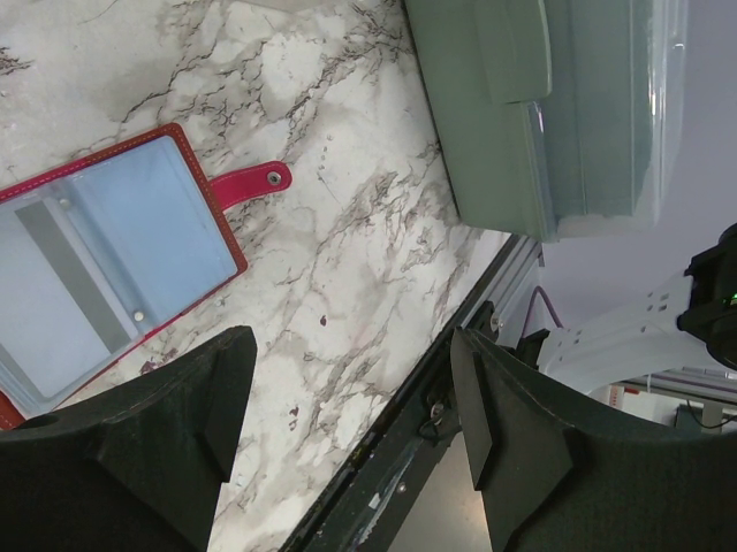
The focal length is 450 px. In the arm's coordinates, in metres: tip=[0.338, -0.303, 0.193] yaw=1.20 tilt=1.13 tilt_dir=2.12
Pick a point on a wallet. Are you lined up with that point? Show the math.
Wallet: at (116, 240)
Going straight down, the gripper lands at: (128, 302)
Offset right in the image ≈ -0.006 m
Offset up in the image ≈ 0.034 m
Image right, in the arm's axes = (cos(yaw), sin(yaw)) = (cos(1.20), sin(1.20)) = (0.362, 0.932)
Image up, in the arm's axes = (-sin(yaw), cos(yaw)) = (-0.932, 0.362)
Move = offset right × image right + offset up × image up = -0.006 × (0.362, 0.932) + 0.034 × (-0.932, 0.362) = (-0.034, 0.007) m
New position = tip + move = (0.338, -0.303) + (-0.034, 0.007) = (0.304, -0.296) m
Distance to move = √((-0.034)² + 0.007²) = 0.035 m
Lined up (within 0.02 m)? 0.035 ≥ 0.02, so no
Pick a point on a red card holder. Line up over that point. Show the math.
Red card holder: at (244, 184)
Going straight down, the gripper lands at: (128, 302)
Offset right in the image ≈ 0.075 m
Offset up in the image ≈ 0.072 m
Image right, in the arm's axes = (cos(yaw), sin(yaw)) = (cos(1.20), sin(1.20)) = (0.362, 0.932)
Image up, in the arm's axes = (-sin(yaw), cos(yaw)) = (-0.932, 0.362)
Move = offset right × image right + offset up × image up = 0.075 × (0.362, 0.932) + 0.072 × (-0.932, 0.362) = (-0.040, 0.096) m
New position = tip + move = (0.338, -0.303) + (-0.040, 0.096) = (0.298, -0.207) m
Distance to move = √((-0.040)² + 0.096²) = 0.104 m
Lined up to begin with (within 0.02 m)? 0.104 ≥ 0.02, so no
